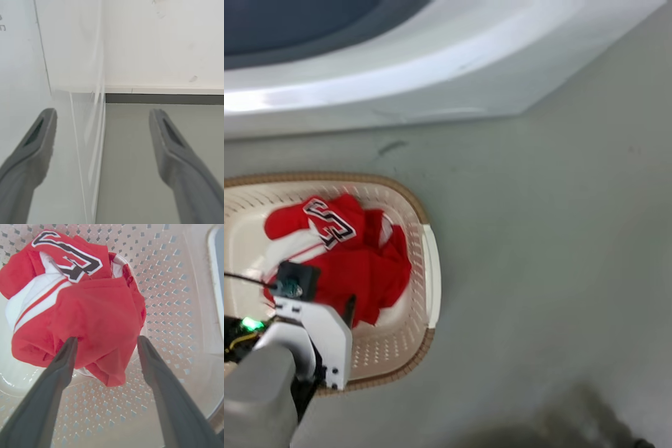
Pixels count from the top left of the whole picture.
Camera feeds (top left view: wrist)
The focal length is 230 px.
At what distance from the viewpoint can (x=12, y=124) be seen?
189 mm

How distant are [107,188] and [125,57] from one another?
1.396 ft

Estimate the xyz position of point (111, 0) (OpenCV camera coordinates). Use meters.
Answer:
(-0.002, -0.332, 0.686)

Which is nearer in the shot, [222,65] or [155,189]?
[155,189]

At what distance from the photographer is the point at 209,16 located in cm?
69.1

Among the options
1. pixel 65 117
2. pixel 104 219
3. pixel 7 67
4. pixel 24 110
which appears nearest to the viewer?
pixel 7 67

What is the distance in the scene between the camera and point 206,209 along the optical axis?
0.07 m

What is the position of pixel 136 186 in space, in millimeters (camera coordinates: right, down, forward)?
(61, 190, 609)

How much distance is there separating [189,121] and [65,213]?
622 mm

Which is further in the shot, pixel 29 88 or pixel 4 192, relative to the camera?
pixel 29 88

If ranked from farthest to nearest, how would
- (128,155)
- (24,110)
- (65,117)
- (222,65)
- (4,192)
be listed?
1. (222,65)
2. (128,155)
3. (65,117)
4. (24,110)
5. (4,192)

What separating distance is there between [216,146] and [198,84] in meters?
0.23

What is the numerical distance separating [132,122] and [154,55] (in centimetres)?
23.5

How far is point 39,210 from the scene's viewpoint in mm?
269

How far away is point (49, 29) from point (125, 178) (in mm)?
530

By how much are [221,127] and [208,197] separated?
77.8cm

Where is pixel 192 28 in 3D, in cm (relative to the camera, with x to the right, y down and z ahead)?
(24.3, -25.4, 71.5)

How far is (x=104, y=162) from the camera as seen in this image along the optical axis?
673mm

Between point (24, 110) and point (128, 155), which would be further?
point (128, 155)

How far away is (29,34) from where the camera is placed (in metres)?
0.14

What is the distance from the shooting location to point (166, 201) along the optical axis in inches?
22.51

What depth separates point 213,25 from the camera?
2.315ft

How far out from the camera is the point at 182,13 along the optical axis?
0.69m
